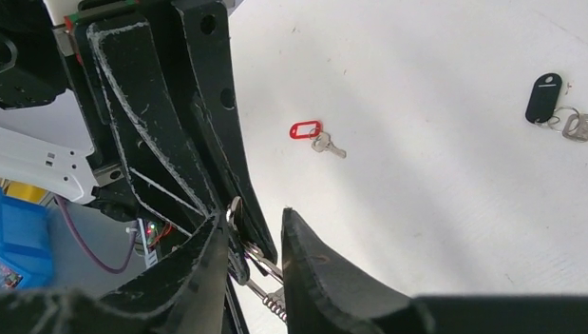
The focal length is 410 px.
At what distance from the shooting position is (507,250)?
36.2cm

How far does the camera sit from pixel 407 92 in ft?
1.532

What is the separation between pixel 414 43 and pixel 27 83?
0.397 meters

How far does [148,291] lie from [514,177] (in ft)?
1.234

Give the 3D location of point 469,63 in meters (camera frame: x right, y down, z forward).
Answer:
(0.179, -0.106, 0.437)

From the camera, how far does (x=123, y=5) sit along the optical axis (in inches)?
6.14

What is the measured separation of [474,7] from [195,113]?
392 millimetres

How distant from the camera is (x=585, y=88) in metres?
0.369

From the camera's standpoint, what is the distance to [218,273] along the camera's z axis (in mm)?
109

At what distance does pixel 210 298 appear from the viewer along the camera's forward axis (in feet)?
0.303

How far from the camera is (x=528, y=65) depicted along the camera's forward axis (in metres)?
0.403

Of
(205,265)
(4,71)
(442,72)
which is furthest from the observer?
(442,72)

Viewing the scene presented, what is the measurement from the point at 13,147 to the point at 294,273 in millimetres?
498

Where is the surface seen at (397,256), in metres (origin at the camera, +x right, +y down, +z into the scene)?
(0.100, 0.088, 0.413)

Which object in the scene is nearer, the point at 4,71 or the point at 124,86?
the point at 124,86

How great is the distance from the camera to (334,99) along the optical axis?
1.720 feet

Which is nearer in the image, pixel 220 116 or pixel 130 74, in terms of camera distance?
pixel 130 74
